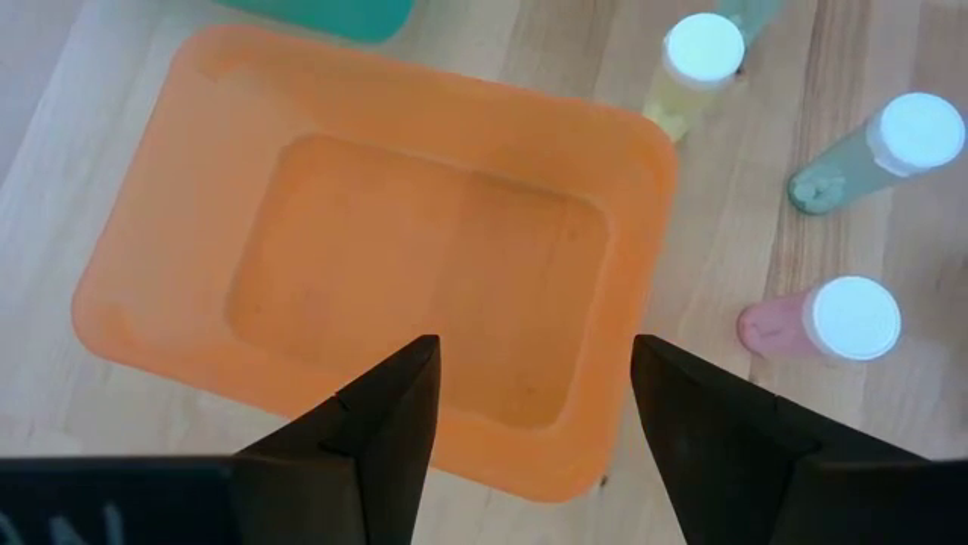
[request] Give your best guess for how wide the pink bottle @ <835, 320> is. [inches] Number only.
[reply] 0.9
[request] The pink bottle @ <835, 320> — how long is it? [inches] Number only.
[reply] 2.4
